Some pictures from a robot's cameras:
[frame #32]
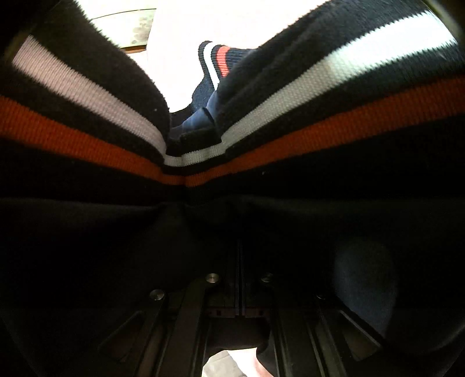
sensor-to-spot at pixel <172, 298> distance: 6.9 centimeters
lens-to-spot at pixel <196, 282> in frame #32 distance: 7.6 centimeters
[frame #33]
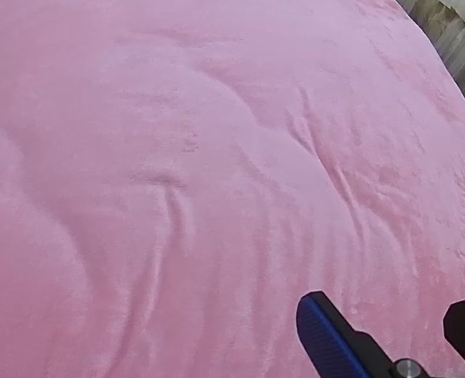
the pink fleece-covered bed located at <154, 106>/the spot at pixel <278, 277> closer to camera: the spot at pixel <278, 277>
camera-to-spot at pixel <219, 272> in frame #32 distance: 8.6 centimeters
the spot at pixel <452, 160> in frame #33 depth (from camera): 73.8 centimeters
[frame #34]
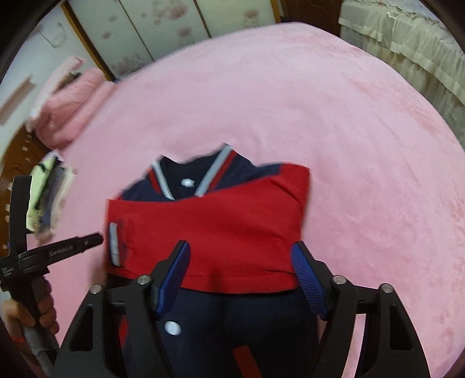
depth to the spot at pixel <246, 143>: 29.0 centimeters
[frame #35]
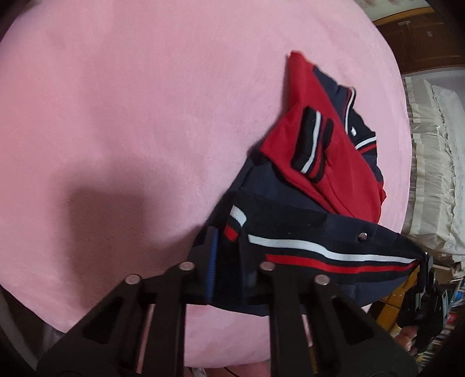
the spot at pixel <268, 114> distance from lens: 17.6 centimeters
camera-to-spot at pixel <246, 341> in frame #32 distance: 6.3 centimeters
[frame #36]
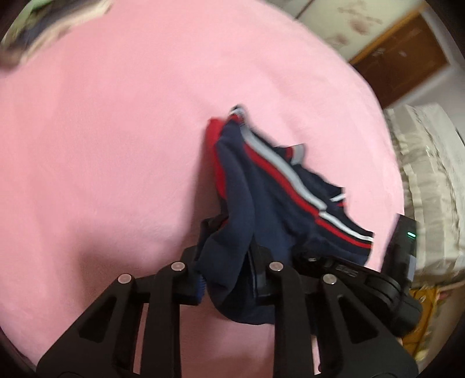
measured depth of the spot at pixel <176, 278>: 7.5 centimeters
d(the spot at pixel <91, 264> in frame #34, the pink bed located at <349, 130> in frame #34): 54.7 centimeters
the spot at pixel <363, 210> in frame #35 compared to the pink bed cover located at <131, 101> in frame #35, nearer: the pink bed cover located at <131, 101> in frame #35
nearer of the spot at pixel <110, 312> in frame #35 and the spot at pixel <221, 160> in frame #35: the spot at pixel <110, 312> in frame #35
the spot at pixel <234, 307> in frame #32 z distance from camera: 6.8 centimeters
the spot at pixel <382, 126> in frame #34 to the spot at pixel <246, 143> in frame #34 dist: 28.1 centimeters
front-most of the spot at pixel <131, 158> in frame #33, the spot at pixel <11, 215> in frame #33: the spot at pixel <11, 215> in frame #33
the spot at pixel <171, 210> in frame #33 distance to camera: 54.2 centimeters
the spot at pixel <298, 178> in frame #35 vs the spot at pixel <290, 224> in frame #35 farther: the spot at pixel <298, 178> in frame #35
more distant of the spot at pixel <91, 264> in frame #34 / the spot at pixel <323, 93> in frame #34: the spot at pixel <323, 93> in frame #34
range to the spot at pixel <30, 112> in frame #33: 58.9 centimeters
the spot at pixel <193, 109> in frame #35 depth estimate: 14.3 centimeters
